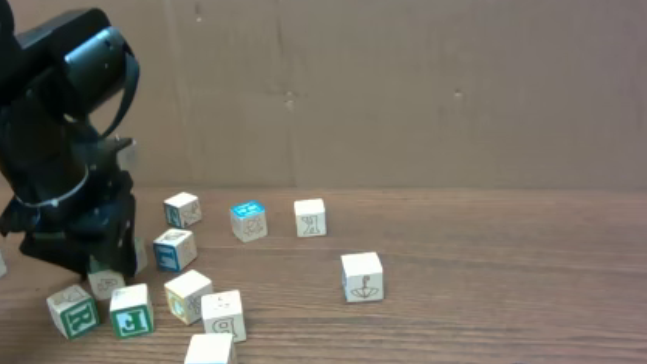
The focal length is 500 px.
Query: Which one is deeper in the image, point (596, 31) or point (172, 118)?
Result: point (172, 118)
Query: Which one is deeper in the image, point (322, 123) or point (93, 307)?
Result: point (322, 123)
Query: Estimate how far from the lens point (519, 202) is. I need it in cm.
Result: 57 cm
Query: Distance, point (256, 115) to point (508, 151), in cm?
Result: 29 cm
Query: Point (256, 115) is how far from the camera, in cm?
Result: 62 cm
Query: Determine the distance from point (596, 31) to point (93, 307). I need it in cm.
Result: 53 cm
